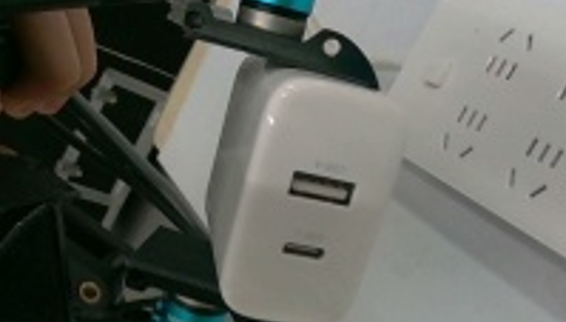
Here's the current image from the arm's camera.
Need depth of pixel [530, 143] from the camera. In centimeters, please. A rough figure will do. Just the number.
25
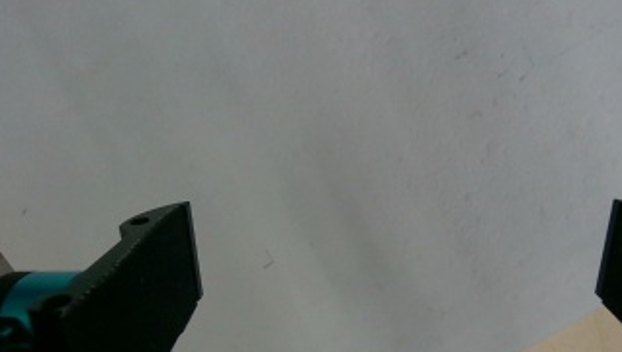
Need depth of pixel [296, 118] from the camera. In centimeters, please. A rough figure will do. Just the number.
19
